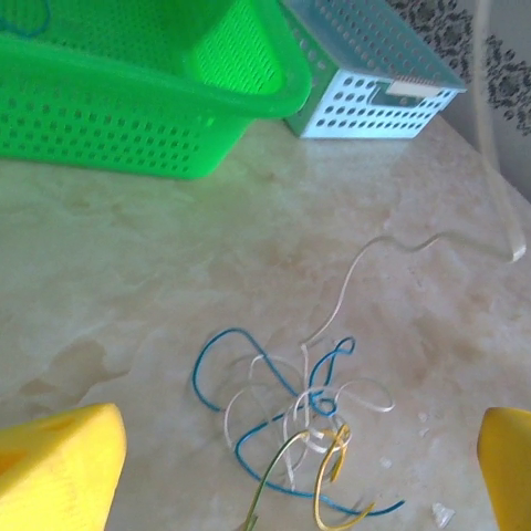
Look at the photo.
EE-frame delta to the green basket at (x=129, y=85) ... 80 mm left, then 60 mm up, then 149 mm forward
